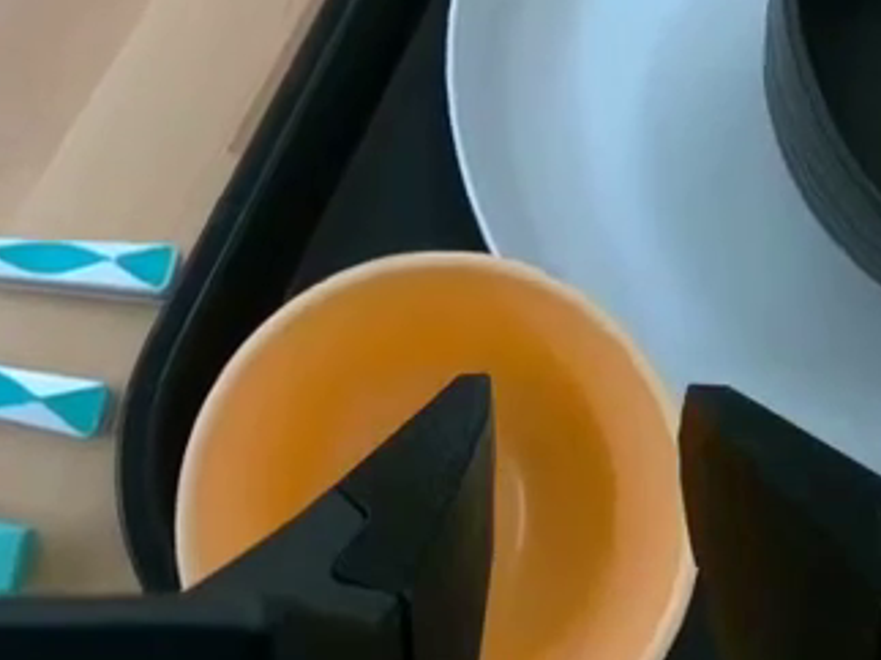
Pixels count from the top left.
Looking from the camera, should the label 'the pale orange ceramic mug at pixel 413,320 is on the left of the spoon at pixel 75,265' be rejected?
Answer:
yes
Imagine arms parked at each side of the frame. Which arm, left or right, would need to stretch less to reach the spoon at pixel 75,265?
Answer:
left
